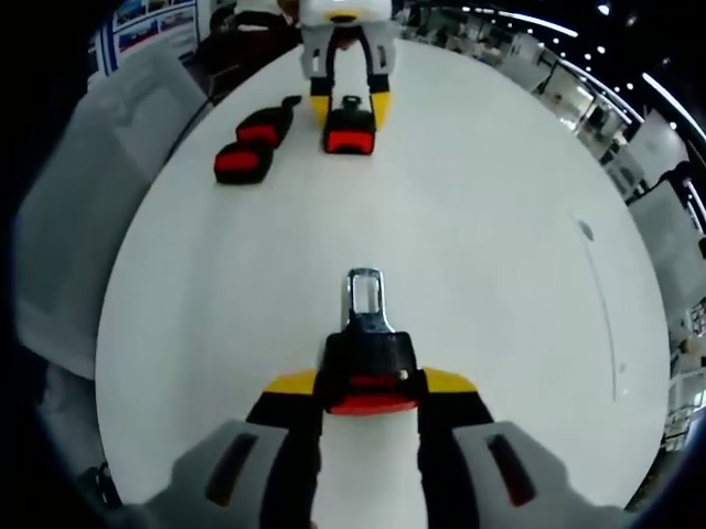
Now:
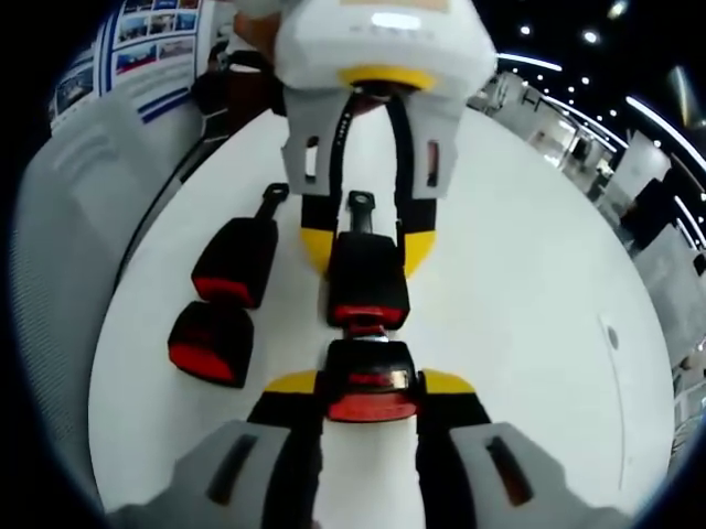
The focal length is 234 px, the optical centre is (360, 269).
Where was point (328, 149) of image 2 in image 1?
[324, 55]
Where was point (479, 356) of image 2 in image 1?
[438, 183]
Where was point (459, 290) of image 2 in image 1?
[424, 148]
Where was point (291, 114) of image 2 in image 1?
[305, 39]
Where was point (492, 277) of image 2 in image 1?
[455, 148]
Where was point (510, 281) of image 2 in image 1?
[472, 154]
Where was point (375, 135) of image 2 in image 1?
hidden
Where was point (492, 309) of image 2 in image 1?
[452, 162]
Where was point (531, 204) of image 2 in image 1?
[510, 124]
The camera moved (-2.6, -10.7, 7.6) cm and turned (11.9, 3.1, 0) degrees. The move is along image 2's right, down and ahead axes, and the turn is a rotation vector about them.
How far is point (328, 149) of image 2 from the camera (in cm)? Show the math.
Same point in image 1: (324, 55)
Lens distortion: too large to triangulate
Depth ≈ 10.8 cm
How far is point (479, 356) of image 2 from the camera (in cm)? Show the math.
Same point in image 1: (438, 183)
Lens distortion: too large to triangulate
Depth ≈ 15.4 cm
